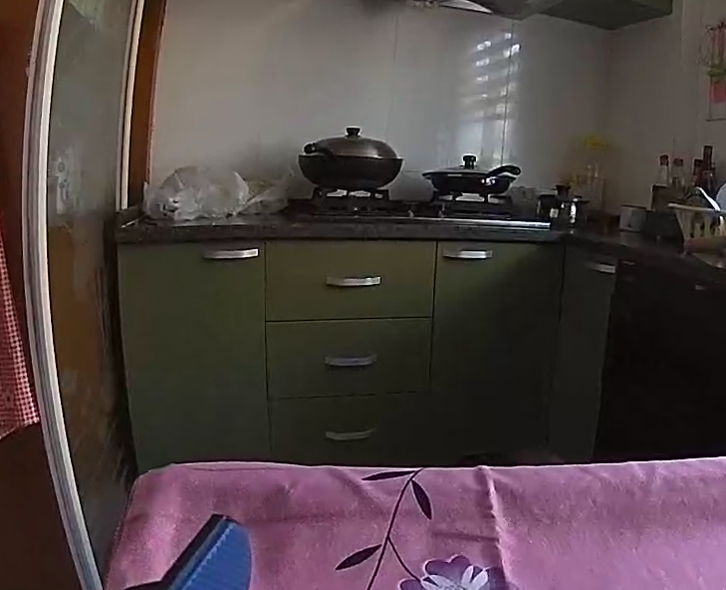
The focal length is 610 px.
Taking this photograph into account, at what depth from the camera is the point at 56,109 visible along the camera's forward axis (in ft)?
3.450

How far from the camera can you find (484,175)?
1857 millimetres

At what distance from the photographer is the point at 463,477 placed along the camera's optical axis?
363 mm

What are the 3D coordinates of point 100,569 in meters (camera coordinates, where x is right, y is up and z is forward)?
(-0.599, -0.561, 1.149)

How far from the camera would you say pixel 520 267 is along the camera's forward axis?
1.742 metres

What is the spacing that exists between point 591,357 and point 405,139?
101.6cm

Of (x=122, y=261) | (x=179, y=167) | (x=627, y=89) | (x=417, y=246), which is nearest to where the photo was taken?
(x=122, y=261)

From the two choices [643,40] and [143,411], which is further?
[643,40]

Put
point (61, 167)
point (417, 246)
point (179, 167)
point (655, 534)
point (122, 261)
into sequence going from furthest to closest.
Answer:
point (179, 167), point (417, 246), point (122, 261), point (61, 167), point (655, 534)

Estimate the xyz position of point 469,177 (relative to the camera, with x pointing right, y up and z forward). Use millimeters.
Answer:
(326, 371, 1891)

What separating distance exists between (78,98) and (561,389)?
1.535m

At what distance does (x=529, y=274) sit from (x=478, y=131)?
69.4 cm

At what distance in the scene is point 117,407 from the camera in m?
1.562

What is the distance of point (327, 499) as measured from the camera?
1.136ft

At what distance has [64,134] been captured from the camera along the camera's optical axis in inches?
43.75

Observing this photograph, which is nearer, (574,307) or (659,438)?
(659,438)

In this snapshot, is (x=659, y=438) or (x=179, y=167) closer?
(x=659, y=438)

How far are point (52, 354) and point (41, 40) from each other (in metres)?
0.530

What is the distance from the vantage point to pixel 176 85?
195.4 centimetres

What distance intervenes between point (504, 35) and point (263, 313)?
1388 mm

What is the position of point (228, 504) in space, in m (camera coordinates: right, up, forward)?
(-0.084, -0.121, 0.346)

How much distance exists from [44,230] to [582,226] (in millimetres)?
1541

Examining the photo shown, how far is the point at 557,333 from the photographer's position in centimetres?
178.7
